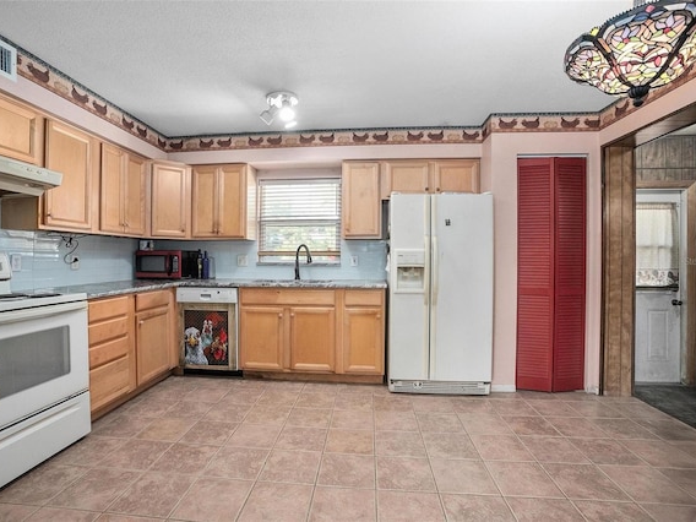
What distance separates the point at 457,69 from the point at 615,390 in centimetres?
293

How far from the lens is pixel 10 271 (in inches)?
82.8

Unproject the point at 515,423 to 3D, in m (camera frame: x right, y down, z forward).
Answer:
(1.18, 1.16, 2.47)

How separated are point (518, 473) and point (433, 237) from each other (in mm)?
1738

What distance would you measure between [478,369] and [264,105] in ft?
9.57

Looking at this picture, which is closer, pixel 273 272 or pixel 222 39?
pixel 222 39

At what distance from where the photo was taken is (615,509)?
1.63 m

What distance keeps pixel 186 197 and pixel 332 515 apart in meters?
3.10

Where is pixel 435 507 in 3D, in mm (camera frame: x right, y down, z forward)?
(404, 1149, 1601)

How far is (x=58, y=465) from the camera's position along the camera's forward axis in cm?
184

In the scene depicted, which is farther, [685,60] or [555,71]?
[555,71]

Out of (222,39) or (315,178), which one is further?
(315,178)

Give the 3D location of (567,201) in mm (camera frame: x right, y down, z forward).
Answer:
(1888, -512, 3010)

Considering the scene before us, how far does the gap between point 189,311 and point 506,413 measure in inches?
113

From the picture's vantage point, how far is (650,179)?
3.36m

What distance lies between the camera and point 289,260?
379 centimetres

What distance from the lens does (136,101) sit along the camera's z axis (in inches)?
110

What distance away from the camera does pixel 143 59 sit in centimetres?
220

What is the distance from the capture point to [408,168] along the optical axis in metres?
3.42

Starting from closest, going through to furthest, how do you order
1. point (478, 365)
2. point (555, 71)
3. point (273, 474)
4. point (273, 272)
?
point (273, 474) < point (555, 71) < point (478, 365) < point (273, 272)

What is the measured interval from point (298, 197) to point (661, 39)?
3.07 m

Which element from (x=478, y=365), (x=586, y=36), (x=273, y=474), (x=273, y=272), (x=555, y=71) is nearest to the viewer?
(x=586, y=36)

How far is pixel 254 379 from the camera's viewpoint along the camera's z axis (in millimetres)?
3237
